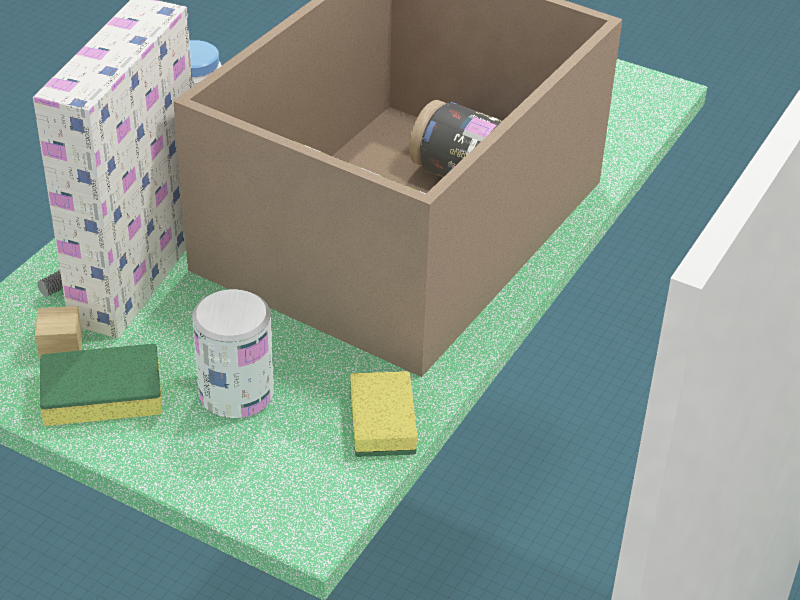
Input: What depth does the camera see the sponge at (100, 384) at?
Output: Close to 1.48 meters.
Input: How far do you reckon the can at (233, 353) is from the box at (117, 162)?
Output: About 0.22 meters apart.
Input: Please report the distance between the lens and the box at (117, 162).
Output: It's 1.47 meters away.
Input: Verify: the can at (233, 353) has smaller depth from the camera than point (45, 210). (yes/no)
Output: yes
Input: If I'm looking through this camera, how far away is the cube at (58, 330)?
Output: Roughly 1.52 meters.
